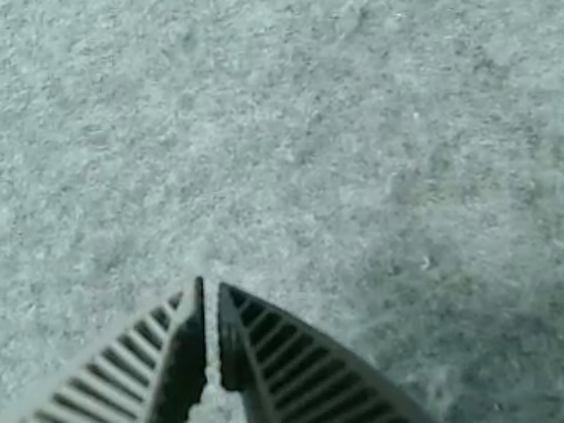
Please tell me the depth of the point at (94, 303) as seen from the camera. Reply in plain English.
Answer: Close to 221 mm.
quick check: the point at (432, 405) or the point at (119, 345) closer to cam? Reply in plain English.
Answer: It's the point at (119, 345).
For this photo, is the point at (292, 193) or the point at (66, 119) closer to the camera? Reply in plain English.
Answer: The closer one is the point at (292, 193).
